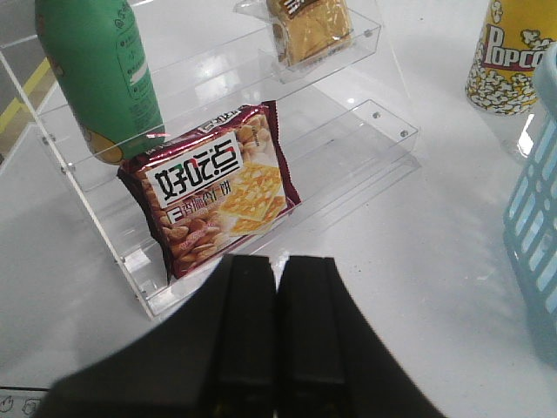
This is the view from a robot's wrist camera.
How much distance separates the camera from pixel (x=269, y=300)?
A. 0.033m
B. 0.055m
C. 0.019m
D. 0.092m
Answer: D
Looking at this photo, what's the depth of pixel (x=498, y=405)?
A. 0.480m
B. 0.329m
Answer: B
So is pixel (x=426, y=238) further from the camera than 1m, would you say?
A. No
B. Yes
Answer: A
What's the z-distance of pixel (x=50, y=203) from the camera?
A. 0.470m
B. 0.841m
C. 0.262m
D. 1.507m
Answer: A
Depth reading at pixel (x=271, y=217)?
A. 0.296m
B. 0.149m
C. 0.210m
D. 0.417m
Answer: D
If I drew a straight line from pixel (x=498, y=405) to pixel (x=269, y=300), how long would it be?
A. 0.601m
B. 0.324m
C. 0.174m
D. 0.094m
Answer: B
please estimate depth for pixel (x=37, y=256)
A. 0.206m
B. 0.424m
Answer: B
